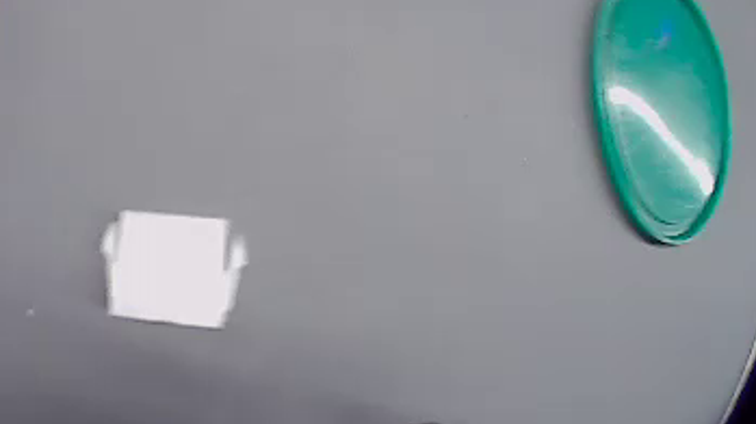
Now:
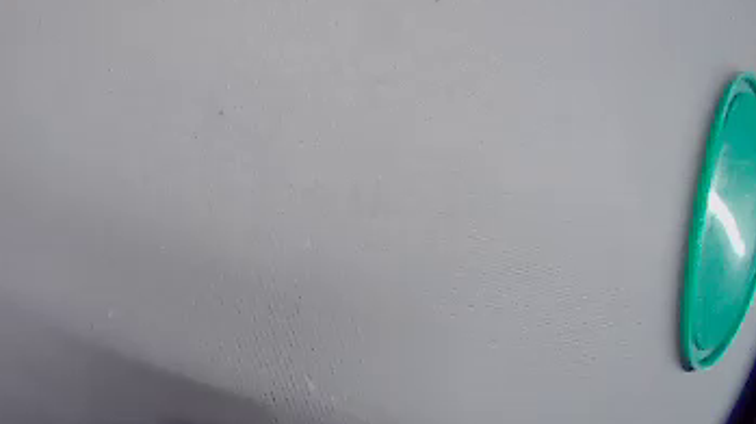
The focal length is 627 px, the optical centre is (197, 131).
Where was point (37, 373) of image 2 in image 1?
[48, 214]
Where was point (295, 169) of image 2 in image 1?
[222, 49]
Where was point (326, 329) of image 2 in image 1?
[253, 162]
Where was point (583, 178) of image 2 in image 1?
[453, 52]
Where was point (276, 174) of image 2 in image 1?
[209, 53]
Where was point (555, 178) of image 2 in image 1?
[425, 51]
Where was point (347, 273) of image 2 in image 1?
[264, 119]
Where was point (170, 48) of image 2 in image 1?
out of view
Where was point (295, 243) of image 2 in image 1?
[225, 98]
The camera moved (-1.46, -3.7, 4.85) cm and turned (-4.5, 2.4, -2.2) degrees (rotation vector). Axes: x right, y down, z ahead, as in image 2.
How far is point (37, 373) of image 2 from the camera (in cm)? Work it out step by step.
Same point in image 1: (48, 214)
Lens distortion: too large to triangulate
Estimated depth ≈ 10.1 cm
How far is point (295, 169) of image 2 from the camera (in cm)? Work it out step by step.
Same point in image 1: (222, 49)
Lens distortion: small
Corrected for the turn = (222, 49) rotated by (4.5, -2.4, 2.2) degrees = (200, -1)
Parallax in y = -1 - 169 = -170 px
Pixels from centre = -1 - 131 = -132 px
Depth = (focal length * move down - pixels from centre * move ahead) / parallax = (627 * (-3.7) - (-132) * 4.85) / (-170) = (-2319.9 - (-640.2)) / (-170) = -1679.7 / (-170) = 9.9 cm
